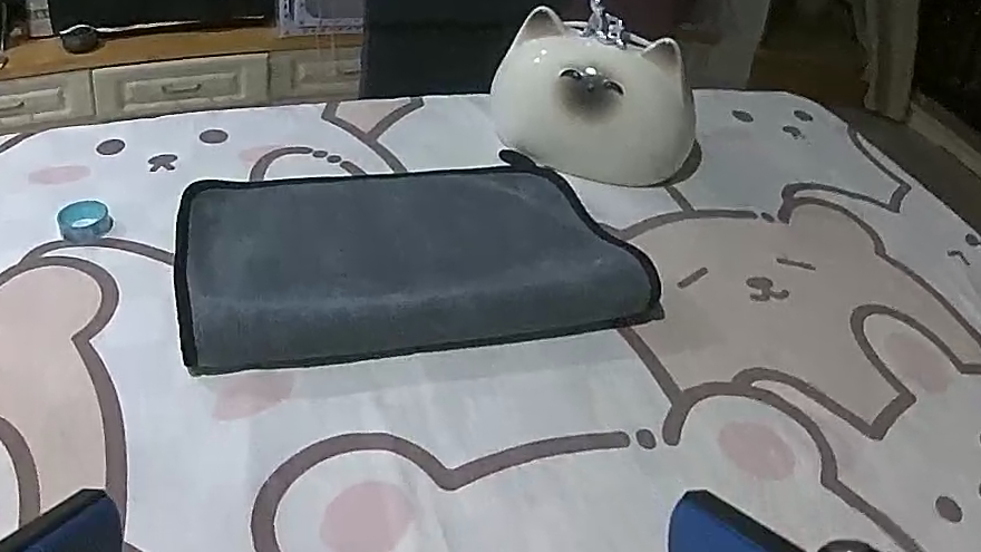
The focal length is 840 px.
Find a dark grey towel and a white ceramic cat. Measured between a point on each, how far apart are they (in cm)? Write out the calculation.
Dark grey towel: at (288, 272), depth ≈ 52.7 cm
White ceramic cat: at (598, 102), depth ≈ 63.0 cm
Offset in the image plane ≈ 26.7 cm
Depth offset = 63.0 - 52.7 = 10.3 cm
Straight-line distance = √(offset in the image plane² + depth offset²) = √(26.7² + 10.3²) = 28.6 cm
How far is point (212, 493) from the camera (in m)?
0.404
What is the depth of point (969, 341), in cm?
53.4
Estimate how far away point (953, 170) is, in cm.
245.0
